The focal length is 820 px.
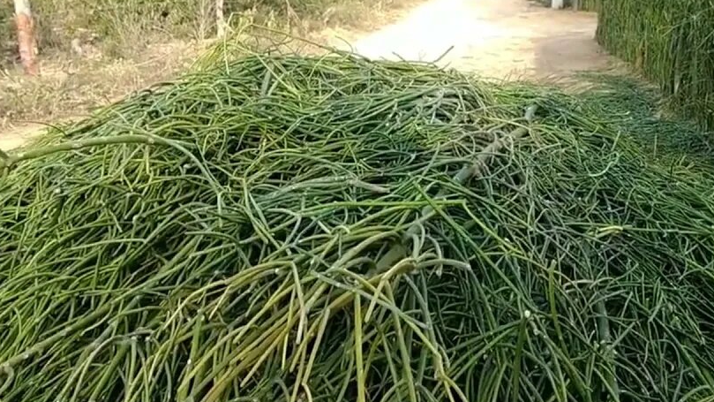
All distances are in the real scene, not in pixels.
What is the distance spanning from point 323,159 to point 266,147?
213 mm

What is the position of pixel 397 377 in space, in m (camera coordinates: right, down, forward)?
(0.08, 0.34, 1.60)

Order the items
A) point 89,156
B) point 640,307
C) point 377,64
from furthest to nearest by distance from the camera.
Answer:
point 377,64, point 89,156, point 640,307

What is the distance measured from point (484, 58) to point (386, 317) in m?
8.73

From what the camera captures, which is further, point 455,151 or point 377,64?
point 377,64

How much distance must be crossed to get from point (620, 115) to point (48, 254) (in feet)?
11.9

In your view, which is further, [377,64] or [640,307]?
[377,64]

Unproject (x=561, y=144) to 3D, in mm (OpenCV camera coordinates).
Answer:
(663, -183, 2638)

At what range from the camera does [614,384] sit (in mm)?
1823

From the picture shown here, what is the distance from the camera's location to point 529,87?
344 cm

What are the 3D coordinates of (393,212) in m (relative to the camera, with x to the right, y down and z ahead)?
(0.09, 0.03, 1.94)

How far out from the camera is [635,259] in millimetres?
2223

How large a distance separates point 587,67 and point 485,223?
7.92 metres

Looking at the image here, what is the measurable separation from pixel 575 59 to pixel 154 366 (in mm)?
9381

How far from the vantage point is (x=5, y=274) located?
7.22ft

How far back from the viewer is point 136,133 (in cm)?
231

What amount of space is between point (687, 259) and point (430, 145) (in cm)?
80

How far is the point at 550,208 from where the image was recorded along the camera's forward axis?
87.5 inches

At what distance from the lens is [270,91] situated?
2.77 metres

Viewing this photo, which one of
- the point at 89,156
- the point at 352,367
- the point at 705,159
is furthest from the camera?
the point at 705,159

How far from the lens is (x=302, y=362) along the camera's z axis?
158cm

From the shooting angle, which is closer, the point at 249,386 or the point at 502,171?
the point at 249,386

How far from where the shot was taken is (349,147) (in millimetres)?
2367
